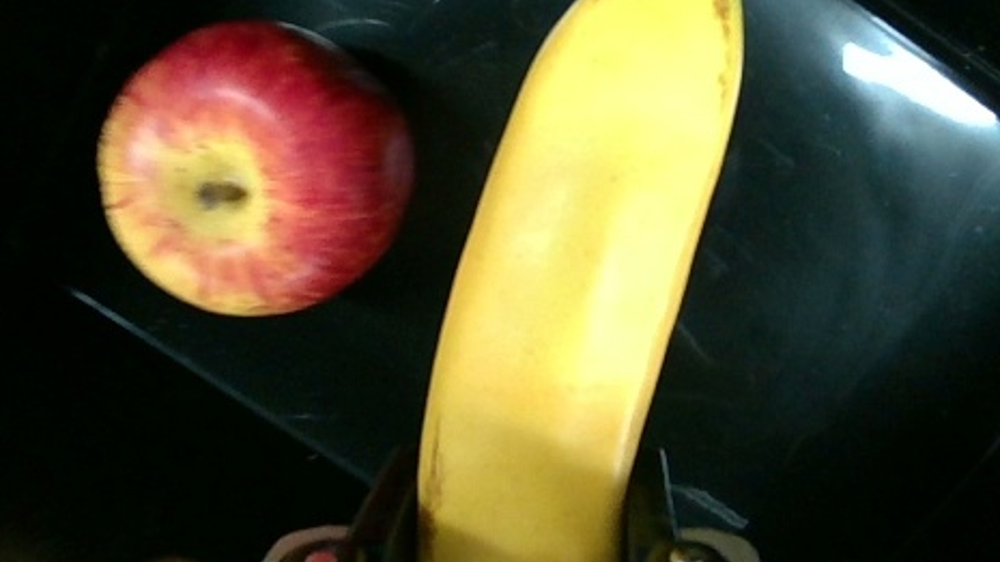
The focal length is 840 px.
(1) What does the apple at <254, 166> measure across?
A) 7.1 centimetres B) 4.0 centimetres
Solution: A) 7.1 centimetres
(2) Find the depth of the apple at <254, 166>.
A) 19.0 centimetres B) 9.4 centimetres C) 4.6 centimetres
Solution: A) 19.0 centimetres
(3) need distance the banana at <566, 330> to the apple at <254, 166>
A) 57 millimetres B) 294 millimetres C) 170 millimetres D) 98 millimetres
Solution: D) 98 millimetres
